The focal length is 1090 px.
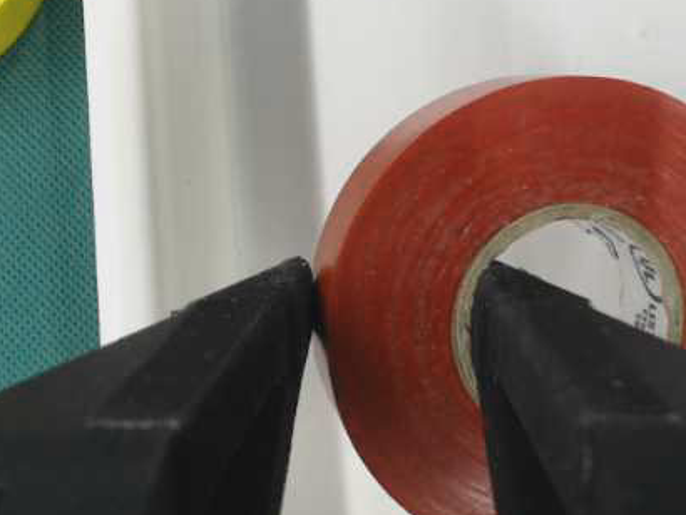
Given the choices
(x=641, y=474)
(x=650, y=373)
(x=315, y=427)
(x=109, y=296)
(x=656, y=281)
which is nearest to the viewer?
(x=641, y=474)

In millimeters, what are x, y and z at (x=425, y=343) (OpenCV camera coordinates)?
(11, 12, 147)

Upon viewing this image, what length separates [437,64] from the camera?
0.739 ft

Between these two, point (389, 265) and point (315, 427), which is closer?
point (389, 265)

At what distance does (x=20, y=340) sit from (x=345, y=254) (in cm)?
9.7

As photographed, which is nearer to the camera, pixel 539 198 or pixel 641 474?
pixel 641 474

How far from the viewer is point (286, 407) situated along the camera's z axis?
0.139 m

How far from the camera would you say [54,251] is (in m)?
0.218

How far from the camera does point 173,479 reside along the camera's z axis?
9.1cm

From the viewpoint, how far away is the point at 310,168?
0.223 m

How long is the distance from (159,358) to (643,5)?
0.164 meters

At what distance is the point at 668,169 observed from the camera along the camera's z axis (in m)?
0.150

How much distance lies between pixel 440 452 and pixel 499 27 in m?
0.111

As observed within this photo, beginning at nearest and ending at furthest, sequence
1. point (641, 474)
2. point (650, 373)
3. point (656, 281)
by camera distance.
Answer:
point (641, 474)
point (650, 373)
point (656, 281)

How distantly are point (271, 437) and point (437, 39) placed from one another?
0.388 ft

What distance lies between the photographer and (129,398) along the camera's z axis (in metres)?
0.098

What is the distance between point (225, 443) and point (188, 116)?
107 millimetres

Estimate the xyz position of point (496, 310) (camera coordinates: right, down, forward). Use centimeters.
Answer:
(1.8, 0.6, 13.0)

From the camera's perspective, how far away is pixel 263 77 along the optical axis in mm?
224

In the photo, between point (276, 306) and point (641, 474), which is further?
point (276, 306)

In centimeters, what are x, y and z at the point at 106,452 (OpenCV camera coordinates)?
(-1.9, 1.5, 8.6)

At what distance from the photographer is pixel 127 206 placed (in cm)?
17.7
